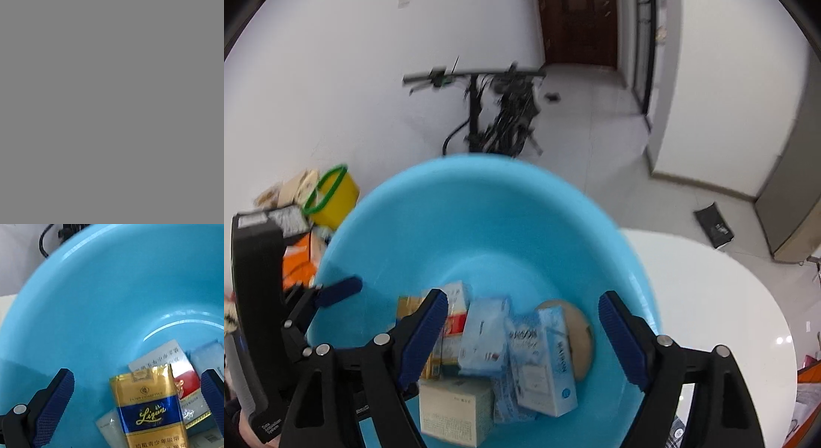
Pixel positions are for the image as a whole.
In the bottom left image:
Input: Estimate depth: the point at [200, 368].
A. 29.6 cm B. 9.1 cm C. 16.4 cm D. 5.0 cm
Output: C.
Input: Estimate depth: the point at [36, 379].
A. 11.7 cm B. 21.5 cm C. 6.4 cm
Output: A.
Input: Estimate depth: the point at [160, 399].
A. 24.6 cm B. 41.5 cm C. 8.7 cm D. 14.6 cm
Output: D.
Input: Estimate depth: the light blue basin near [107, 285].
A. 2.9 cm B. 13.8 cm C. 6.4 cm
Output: B.
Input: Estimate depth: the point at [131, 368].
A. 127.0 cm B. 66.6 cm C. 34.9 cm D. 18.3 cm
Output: D.
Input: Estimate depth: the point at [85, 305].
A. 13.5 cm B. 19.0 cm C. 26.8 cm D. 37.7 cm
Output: A.
